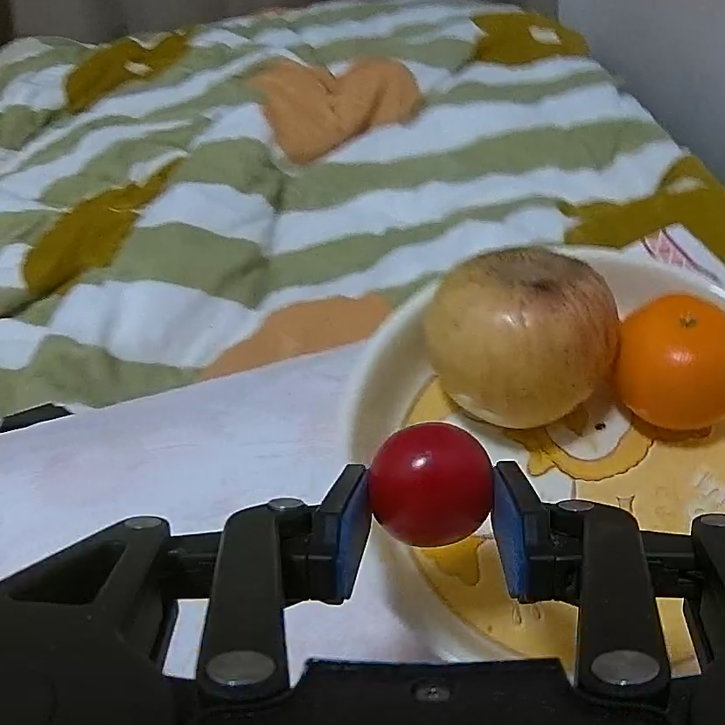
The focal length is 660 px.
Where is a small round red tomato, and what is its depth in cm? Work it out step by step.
Pixel: (431, 474)
Opposite edges: (430, 422), (430, 547)
Size in the image = 547 - 422 = 125 px
Real size: about 2.8 cm
Distance from the camera = focal length * real size / size in the image = 660 * 2.8 / 125 = 14.8 cm
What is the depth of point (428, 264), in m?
0.56
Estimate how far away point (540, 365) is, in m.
0.22
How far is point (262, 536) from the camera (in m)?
0.10
